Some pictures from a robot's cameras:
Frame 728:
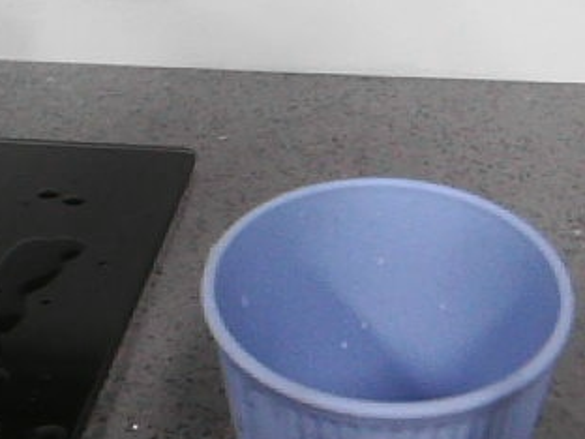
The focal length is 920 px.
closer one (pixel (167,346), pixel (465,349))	pixel (465,349)
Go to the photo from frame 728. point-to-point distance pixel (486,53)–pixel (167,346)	0.275 m
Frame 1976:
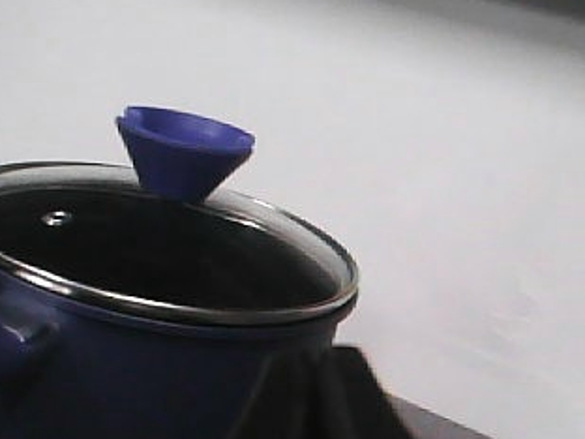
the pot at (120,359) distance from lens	0.327 m
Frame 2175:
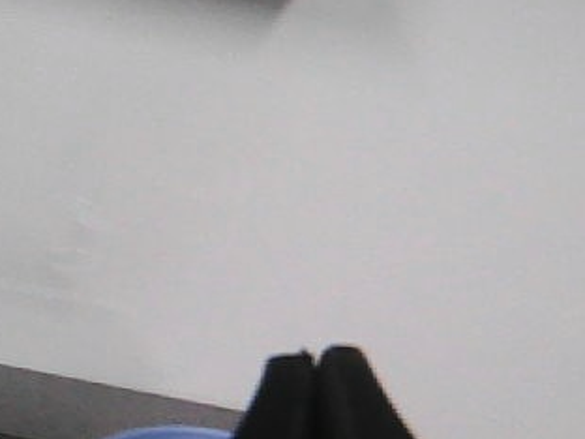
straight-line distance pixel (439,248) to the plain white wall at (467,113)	0.090 m
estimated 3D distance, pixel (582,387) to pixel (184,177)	0.298 m
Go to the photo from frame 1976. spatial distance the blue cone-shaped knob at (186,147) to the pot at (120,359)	0.093 m
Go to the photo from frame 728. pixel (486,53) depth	0.521 m
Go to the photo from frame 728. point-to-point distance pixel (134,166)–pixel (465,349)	0.237 m
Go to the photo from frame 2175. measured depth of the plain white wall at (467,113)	0.580 m
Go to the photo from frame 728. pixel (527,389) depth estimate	0.180 m
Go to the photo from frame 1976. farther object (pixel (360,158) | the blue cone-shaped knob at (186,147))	pixel (360,158)
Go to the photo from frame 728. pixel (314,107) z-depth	0.494 m
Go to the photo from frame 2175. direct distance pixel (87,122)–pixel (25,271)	0.106 m
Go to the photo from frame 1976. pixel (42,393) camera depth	0.335 m
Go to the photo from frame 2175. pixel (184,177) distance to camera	0.591 m
